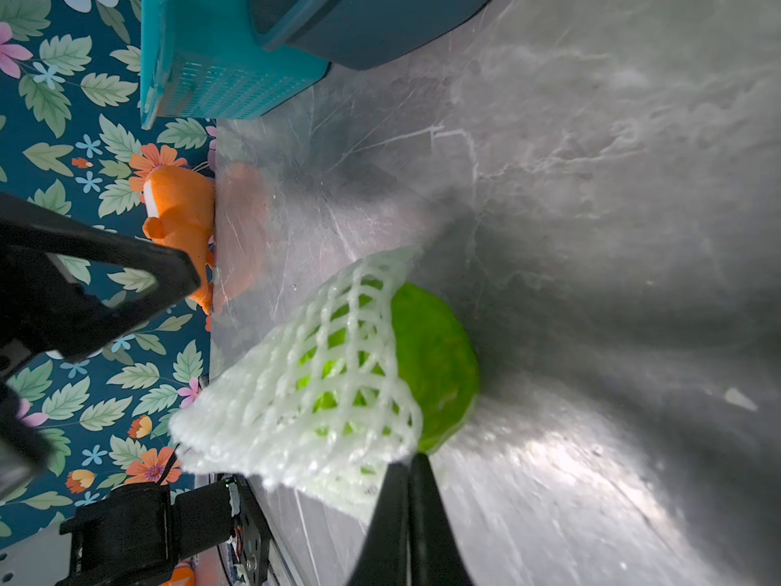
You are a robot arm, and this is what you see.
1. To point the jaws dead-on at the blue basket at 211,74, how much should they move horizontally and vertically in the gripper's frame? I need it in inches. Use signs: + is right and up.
[-5.2, 4.3]
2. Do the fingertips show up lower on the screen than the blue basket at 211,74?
yes
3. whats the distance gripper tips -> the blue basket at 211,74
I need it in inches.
10.2
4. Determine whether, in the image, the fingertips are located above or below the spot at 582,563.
above
